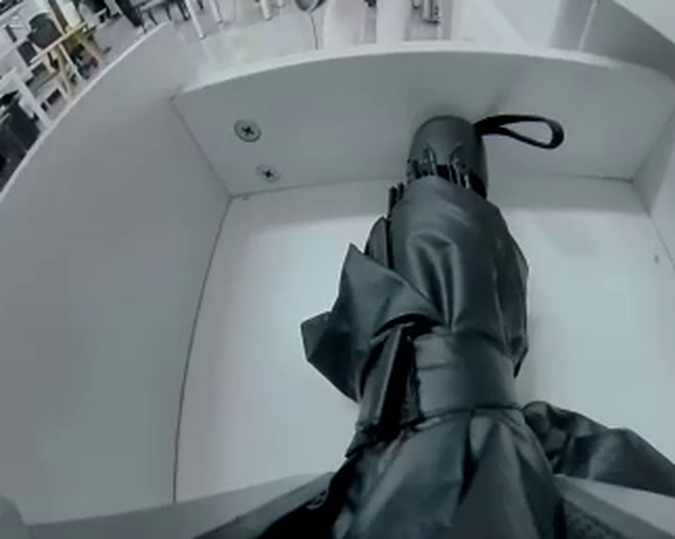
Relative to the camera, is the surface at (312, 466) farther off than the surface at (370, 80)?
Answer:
No
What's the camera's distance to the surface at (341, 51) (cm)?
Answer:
14.9 centimetres
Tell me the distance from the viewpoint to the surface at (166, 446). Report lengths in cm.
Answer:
14.2 centimetres
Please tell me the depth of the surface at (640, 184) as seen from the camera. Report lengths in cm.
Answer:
15.0 centimetres
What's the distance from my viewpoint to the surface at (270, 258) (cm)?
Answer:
18.8 centimetres
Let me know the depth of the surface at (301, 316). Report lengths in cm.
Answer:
16.5 centimetres
